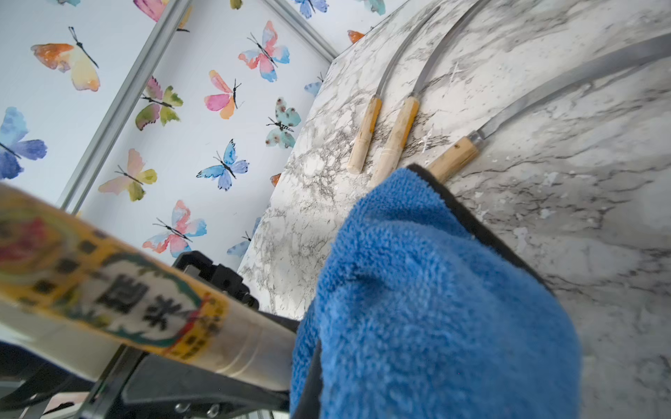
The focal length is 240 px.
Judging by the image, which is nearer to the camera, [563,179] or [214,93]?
[563,179]

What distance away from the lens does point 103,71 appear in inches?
21.28

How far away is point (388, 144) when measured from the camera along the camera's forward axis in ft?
0.984

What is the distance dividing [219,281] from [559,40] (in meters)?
0.329

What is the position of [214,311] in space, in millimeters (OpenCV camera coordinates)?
(-38, 30, 74)

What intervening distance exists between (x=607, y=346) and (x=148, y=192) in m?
0.799

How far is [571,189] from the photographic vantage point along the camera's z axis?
0.512 feet

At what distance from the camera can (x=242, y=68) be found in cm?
67.0

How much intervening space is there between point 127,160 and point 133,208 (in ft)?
0.364

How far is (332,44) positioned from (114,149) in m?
0.645

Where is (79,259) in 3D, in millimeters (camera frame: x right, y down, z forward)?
(-56, 10, 52)

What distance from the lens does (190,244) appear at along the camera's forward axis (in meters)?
0.670

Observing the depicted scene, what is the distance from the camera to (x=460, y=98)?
0.264 meters

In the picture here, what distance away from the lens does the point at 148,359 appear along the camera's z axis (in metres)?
0.110

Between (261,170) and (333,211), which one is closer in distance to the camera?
(333,211)

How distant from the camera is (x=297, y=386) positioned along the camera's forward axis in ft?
0.264
